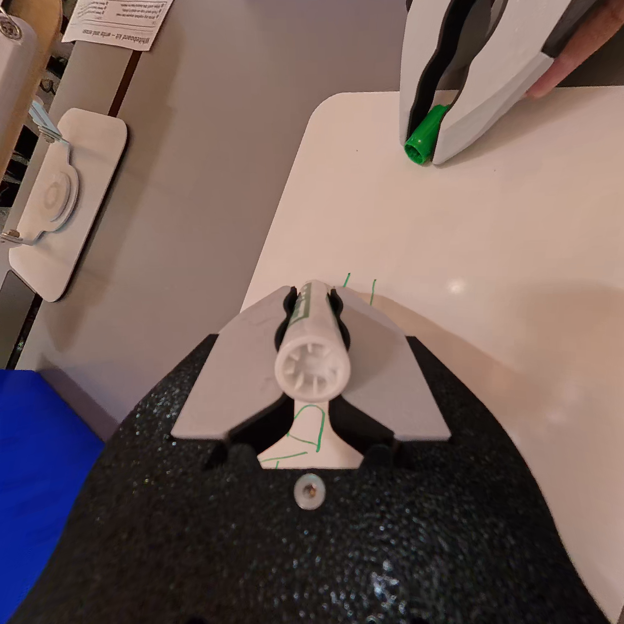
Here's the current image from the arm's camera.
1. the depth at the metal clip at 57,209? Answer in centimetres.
31.0 centimetres
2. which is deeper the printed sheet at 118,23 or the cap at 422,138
the printed sheet
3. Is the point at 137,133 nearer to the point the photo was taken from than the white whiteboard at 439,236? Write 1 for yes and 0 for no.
0
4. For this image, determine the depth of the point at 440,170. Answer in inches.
6.1 inches
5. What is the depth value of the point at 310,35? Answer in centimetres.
20.9 centimetres
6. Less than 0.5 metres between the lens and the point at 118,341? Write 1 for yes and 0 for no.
1
